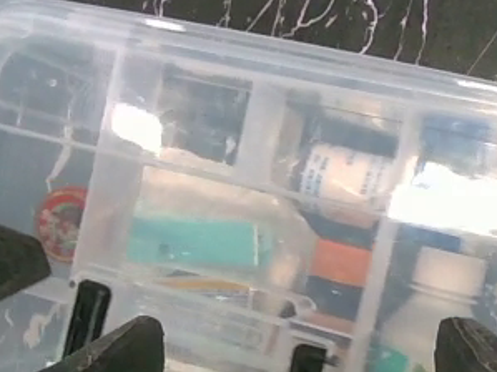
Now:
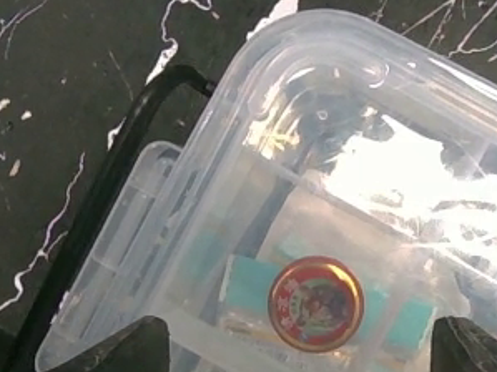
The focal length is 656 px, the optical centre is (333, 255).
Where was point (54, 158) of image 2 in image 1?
hidden
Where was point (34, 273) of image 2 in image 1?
hidden
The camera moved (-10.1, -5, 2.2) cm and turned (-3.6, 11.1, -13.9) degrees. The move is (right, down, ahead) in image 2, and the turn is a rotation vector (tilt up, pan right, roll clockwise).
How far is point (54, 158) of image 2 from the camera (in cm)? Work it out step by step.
In image 1: hidden, so can't triangulate
Depth by eye ≈ 28.8 cm
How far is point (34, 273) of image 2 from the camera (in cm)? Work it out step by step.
In image 1: hidden, so can't triangulate
Depth by eye ≈ 29.0 cm
